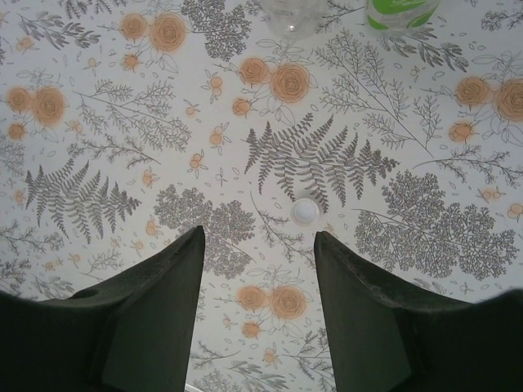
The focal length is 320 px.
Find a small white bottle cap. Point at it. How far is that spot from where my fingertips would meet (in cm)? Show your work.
Where the fingertips would meet: pixel (259, 236), depth ≈ 14.9 cm
Small white bottle cap: pixel (306, 211), depth ≈ 34.1 cm
Ahead = object depth - fingertip depth = 34.1 - 14.9 = 19.2 cm
Right of the fingertips ≈ 4.7 cm
Down from the fingertips ≈ -0.1 cm
Total distance = sqrt(ahead^2 + right^2 + down^2) = sqrt(19.2^2 + 4.7^2 + (-0.1)^2) = 19.8 cm
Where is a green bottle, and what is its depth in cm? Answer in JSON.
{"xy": [401, 11], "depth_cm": 25.2}
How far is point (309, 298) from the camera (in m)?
0.35
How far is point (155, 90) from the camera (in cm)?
35.9
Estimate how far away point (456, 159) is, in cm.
31.4
